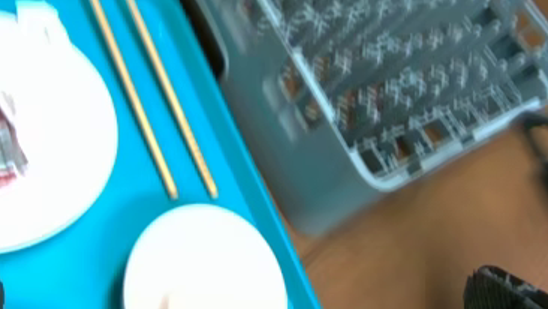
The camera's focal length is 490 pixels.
> What forward distance along the approach axis separates the fingertips from the plate at (12,216)? I need it in centimeters.
19.5 cm.
> Would lining up on the plate at (12,216) mean heading right?
No.
